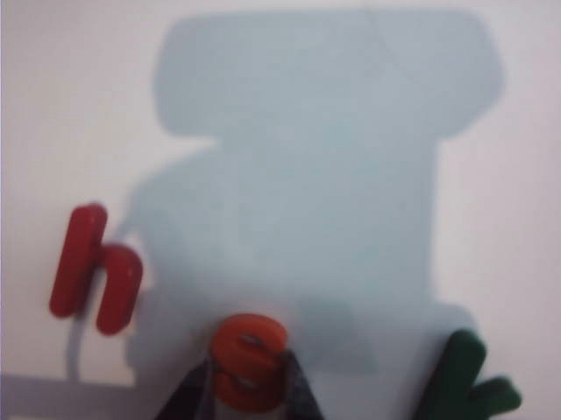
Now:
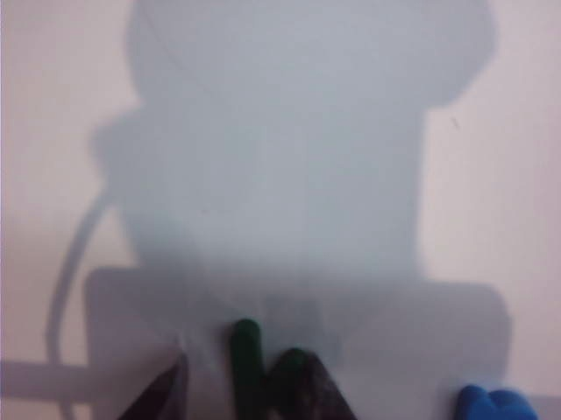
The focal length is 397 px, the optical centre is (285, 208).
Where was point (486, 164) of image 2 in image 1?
out of view
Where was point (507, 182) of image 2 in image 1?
out of view
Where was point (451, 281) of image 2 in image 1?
out of view
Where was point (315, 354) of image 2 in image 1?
on the gripper
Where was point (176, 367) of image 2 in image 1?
on the gripper
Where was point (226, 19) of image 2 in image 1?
out of view
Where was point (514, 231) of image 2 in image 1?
out of view
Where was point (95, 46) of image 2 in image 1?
out of view
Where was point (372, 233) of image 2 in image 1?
out of view
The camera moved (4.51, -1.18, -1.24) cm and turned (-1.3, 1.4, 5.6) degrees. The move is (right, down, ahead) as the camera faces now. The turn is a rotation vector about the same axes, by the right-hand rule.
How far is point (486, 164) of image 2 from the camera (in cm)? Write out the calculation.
Match in image 1: out of view, so can't triangulate
Depth by eye ≈ 8.9 cm
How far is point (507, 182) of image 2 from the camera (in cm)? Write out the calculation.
Match in image 1: out of view, so can't triangulate
Depth by eye ≈ 8.9 cm
